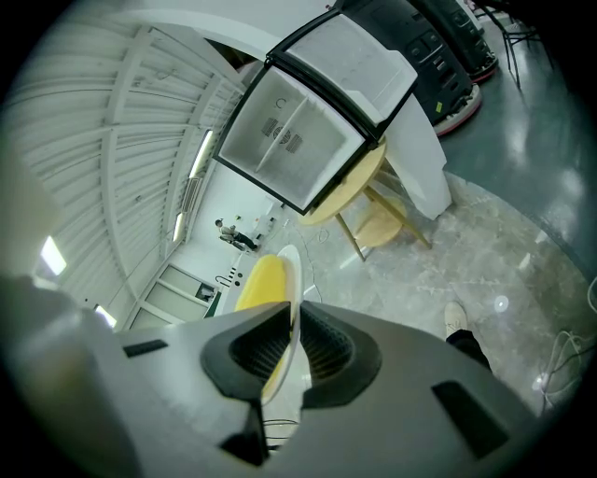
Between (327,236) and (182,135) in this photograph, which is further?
(182,135)

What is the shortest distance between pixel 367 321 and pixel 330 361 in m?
0.03

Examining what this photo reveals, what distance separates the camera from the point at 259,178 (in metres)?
0.54

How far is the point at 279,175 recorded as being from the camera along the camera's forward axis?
2.341 ft

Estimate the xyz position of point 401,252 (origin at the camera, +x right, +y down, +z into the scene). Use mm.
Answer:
(723, 116, 857)

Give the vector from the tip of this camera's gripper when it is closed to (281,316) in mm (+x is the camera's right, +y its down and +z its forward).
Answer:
(-5, 5, -14)

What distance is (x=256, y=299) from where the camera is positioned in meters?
0.12

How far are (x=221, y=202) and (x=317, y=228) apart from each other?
3436 millimetres

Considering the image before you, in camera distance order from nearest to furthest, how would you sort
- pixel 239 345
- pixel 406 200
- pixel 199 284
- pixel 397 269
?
pixel 239 345
pixel 397 269
pixel 406 200
pixel 199 284

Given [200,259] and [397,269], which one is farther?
[200,259]

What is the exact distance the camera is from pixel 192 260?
14.504 feet

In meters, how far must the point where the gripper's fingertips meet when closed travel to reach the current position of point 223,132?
0.60

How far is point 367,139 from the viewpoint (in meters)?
0.43

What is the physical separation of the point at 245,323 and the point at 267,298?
58 millimetres

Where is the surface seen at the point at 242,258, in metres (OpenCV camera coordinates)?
(-1.187, 0.475, 2.890)

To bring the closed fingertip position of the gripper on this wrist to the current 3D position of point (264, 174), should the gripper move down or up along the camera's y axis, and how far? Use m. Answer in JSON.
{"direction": "up", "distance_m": 0.330}

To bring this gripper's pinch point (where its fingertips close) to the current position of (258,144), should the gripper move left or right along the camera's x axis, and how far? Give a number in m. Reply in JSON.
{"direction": "left", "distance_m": 0.189}

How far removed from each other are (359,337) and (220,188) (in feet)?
15.10

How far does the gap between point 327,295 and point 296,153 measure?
1.15 m

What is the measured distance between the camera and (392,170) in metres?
0.81

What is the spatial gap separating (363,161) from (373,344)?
58.6cm

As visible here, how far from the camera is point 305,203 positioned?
2.020ft

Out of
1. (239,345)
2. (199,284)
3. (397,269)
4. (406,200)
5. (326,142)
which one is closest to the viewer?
(239,345)

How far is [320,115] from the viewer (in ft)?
1.64

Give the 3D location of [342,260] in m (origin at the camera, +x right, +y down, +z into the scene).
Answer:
(0.424, 0.229, 1.300)

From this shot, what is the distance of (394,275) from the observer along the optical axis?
825 mm

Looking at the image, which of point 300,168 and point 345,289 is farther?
point 345,289
